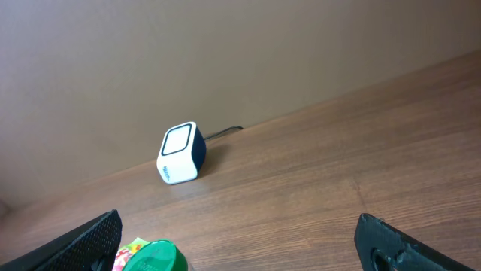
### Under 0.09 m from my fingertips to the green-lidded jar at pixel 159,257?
No.

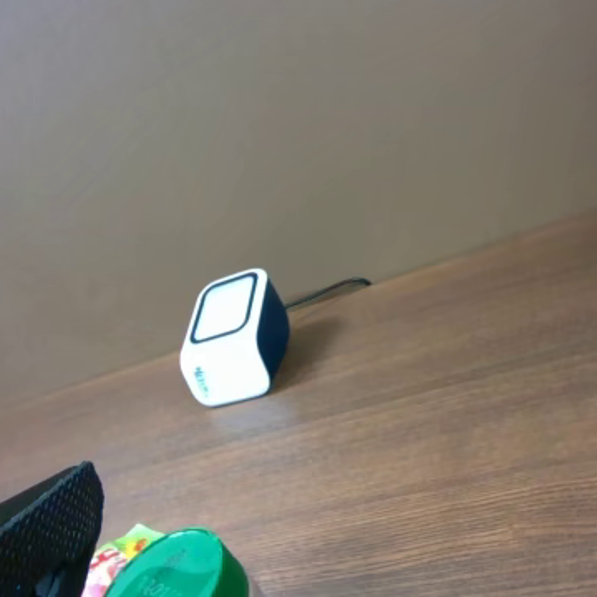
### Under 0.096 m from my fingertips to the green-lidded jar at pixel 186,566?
No.

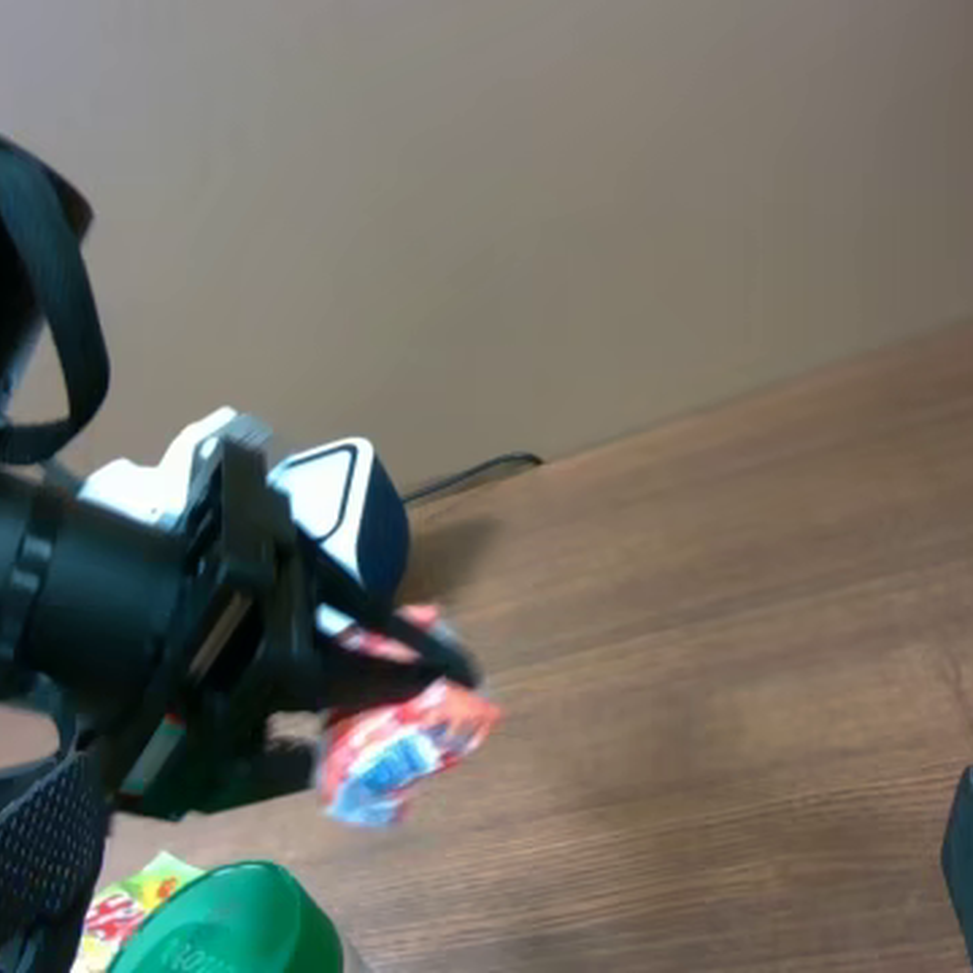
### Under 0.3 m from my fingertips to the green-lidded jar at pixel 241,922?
Yes.

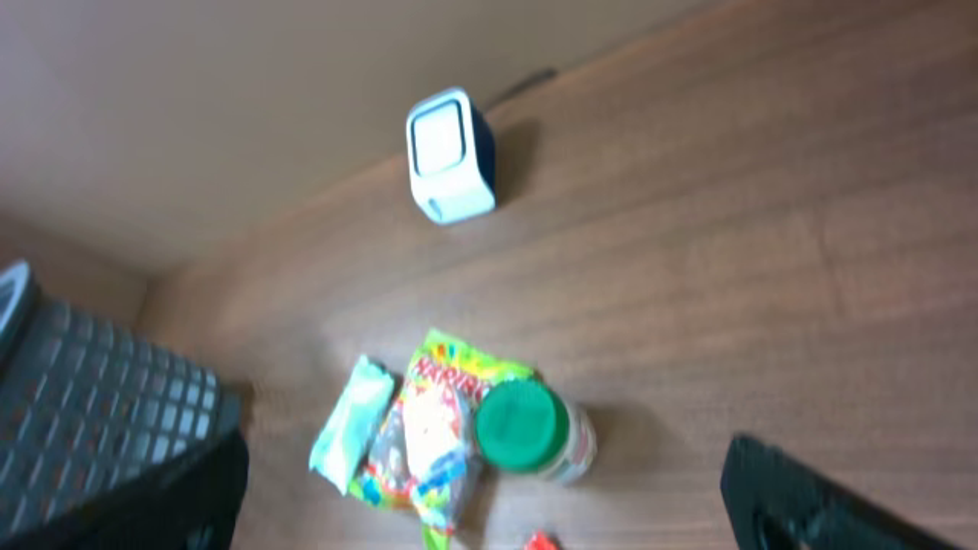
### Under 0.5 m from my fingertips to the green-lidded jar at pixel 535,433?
Yes.

